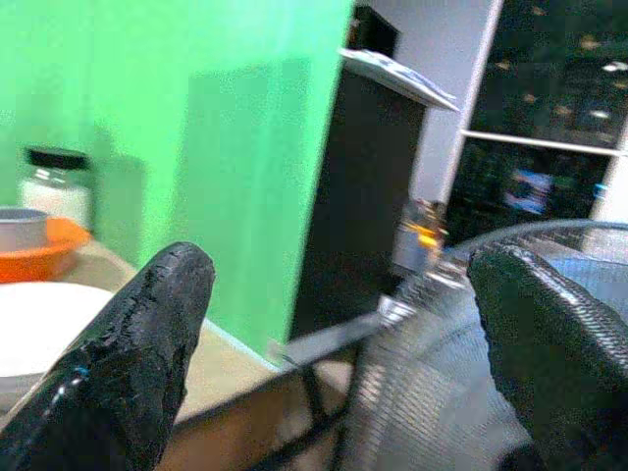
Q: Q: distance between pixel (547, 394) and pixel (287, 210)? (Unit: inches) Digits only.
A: 14.4
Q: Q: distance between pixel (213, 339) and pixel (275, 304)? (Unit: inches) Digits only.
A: 3.8
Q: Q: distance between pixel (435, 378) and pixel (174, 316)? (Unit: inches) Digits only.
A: 12.9
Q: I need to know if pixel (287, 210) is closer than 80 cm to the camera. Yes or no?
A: yes
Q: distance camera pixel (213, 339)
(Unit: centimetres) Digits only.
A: 47.4
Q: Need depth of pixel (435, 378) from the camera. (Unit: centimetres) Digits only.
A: 35.1
